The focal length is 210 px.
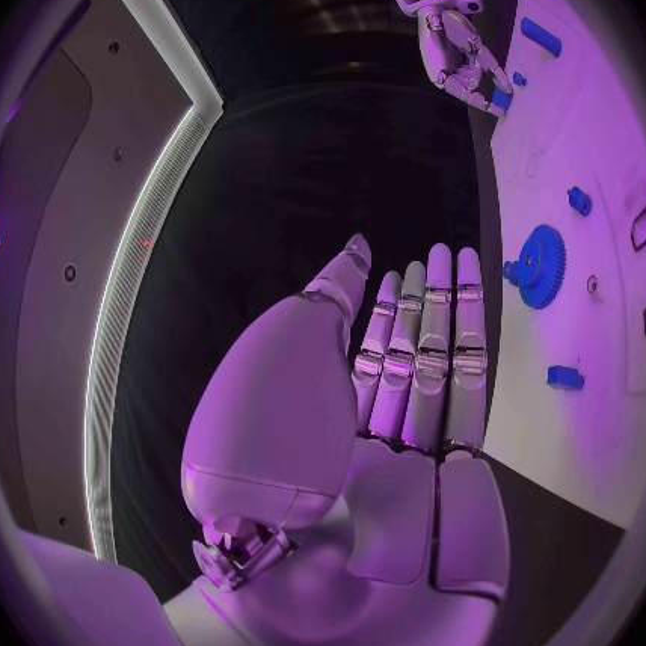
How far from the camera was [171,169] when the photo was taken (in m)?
0.89

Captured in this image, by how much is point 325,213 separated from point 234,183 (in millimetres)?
488

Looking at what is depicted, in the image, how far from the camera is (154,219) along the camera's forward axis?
0.90m

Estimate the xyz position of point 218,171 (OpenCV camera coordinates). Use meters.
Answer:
(-0.538, -0.615, 0.860)

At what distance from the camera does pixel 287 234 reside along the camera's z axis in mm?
662

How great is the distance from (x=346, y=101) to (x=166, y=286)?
3.499 feet

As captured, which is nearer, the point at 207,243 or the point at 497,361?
the point at 497,361

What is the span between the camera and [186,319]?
2.423 ft

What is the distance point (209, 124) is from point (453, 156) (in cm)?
139.6

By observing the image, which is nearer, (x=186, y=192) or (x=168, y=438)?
(x=168, y=438)

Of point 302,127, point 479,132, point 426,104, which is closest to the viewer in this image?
point 479,132

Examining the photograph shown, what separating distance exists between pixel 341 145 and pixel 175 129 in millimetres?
1036

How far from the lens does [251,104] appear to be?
91.3cm

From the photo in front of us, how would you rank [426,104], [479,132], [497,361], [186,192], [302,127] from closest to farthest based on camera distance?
[497,361] → [479,132] → [426,104] → [302,127] → [186,192]

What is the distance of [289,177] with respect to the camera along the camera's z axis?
0.70 meters

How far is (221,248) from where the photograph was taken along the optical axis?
74.4 centimetres

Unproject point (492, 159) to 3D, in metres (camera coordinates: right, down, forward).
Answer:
(0.266, -0.206, 0.215)

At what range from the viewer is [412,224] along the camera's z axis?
54.4 cm

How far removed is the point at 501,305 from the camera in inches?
7.10

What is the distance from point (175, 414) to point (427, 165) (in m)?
1.19

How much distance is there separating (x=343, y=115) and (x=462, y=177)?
513 millimetres

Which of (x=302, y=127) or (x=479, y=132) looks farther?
(x=302, y=127)

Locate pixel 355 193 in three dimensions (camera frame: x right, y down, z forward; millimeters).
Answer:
(105, -337, 615)
